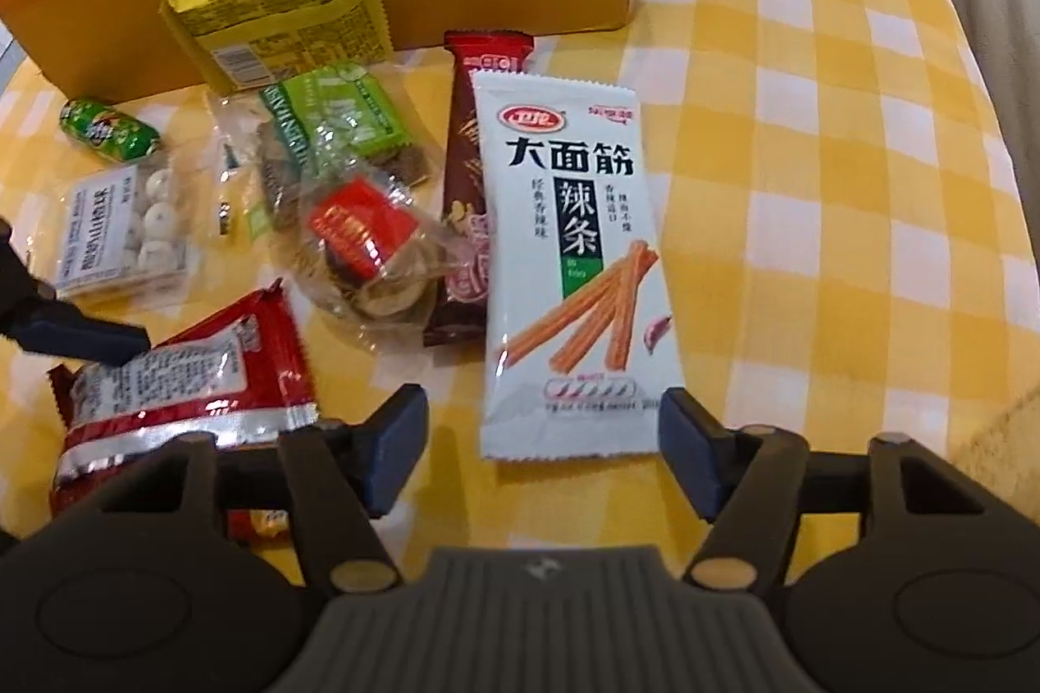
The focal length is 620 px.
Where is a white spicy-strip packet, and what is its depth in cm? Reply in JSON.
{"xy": [584, 361], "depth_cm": 17.2}
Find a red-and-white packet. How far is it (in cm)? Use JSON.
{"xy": [233, 376], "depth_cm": 17.2}
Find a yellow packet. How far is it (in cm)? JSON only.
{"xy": [269, 24], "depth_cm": 20.7}
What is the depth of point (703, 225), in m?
0.20
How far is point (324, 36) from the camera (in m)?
0.22
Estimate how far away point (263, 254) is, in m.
0.21
